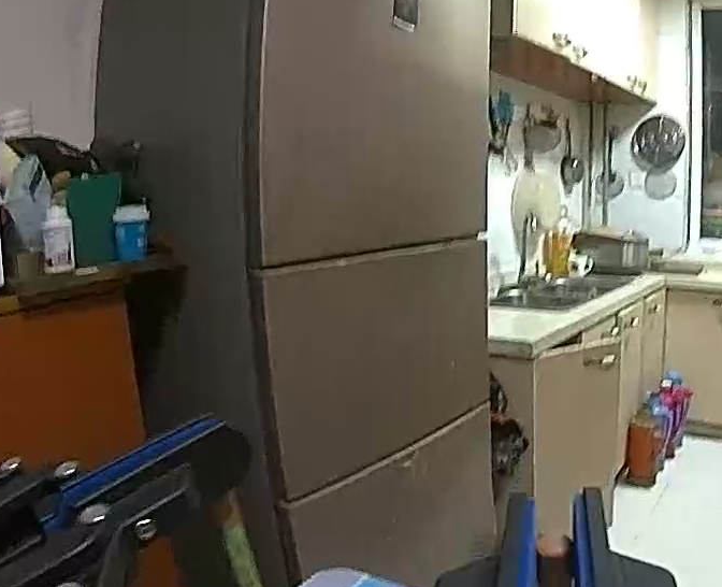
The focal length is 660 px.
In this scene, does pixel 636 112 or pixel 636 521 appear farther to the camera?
pixel 636 112

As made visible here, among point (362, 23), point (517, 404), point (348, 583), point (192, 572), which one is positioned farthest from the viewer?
point (517, 404)

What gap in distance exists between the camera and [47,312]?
0.912m

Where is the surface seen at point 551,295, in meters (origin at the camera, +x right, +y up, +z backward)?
(0.710, -0.003, -2.395)

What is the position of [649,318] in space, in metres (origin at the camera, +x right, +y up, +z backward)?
(1.215, -0.098, -2.603)

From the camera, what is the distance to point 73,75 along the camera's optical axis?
4.103ft

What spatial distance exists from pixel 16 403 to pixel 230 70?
564 millimetres

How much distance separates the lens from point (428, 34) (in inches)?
43.22

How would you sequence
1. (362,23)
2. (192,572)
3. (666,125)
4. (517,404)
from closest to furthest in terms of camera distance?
(362,23) < (192,572) < (517,404) < (666,125)

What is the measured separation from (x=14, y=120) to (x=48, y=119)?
19.2 cm

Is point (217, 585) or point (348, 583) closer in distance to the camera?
point (348, 583)

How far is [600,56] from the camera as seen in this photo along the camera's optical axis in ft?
7.771

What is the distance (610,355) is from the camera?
1.877 m

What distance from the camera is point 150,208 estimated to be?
1131 millimetres

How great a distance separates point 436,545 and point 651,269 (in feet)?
7.278

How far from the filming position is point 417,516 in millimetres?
1189

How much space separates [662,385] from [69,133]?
257.6cm

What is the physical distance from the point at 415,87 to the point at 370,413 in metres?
0.552

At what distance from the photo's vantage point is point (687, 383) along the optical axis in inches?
110.07

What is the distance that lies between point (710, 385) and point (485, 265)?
2.024 metres

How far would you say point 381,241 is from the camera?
1075 mm

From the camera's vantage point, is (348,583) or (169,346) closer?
(348,583)

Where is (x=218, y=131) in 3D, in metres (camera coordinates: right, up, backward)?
(-0.223, 0.239, -0.959)
